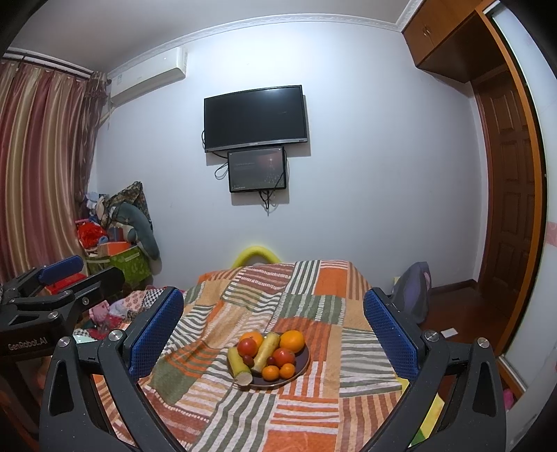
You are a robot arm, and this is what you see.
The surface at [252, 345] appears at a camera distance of 408 millimeters.
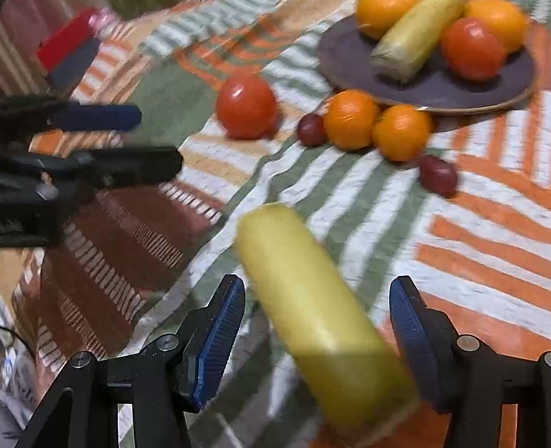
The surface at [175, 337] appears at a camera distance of 82 millimeters.
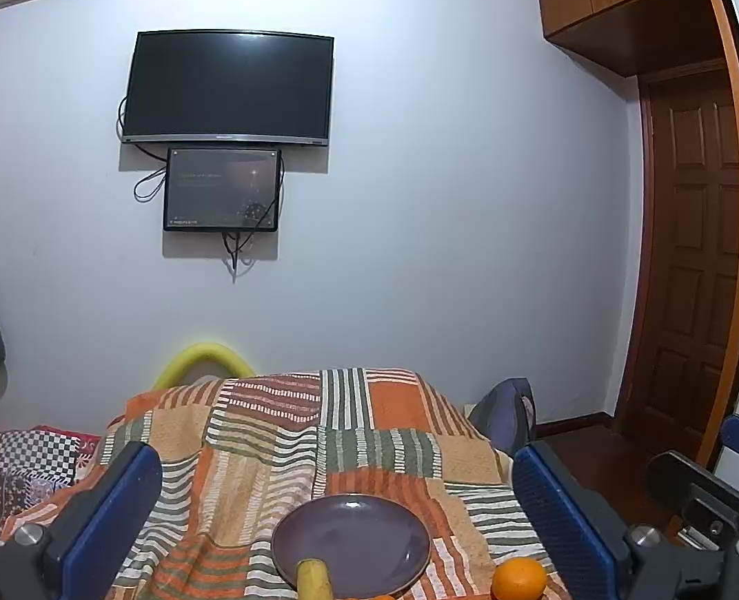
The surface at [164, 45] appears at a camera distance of 1143 millimeters.
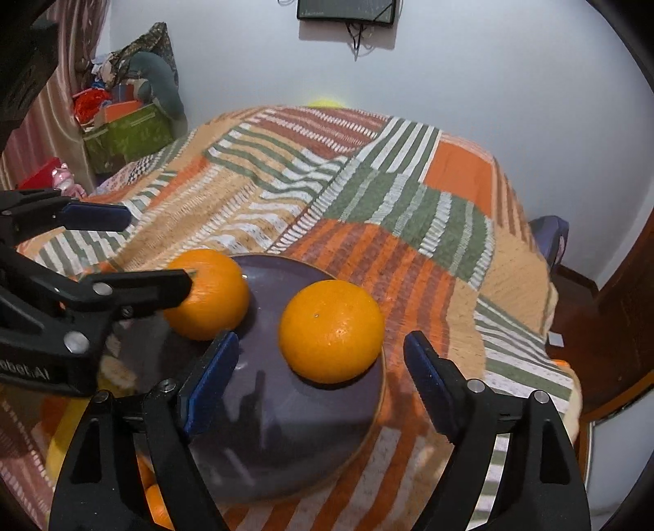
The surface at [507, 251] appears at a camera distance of 249 millimeters.
